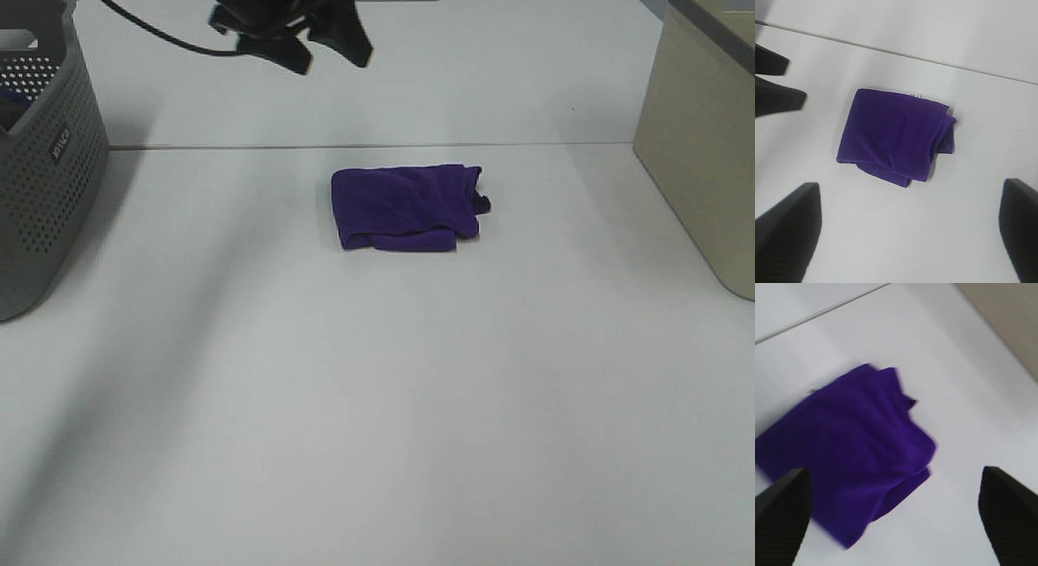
Prompt: Left of the end effector or right of it, where's the towel located at column 897, row 136?
Response: With respect to the fingers, the towel located at column 897, row 136 is located on the left.

Prompt: Please estimate how far the towel located at column 897, row 136 lies ahead of the gripper tips along its pointing axis.
Response: In the gripper's forward direction, the gap from the tips to the towel located at column 897, row 136 measures 35.4 cm.

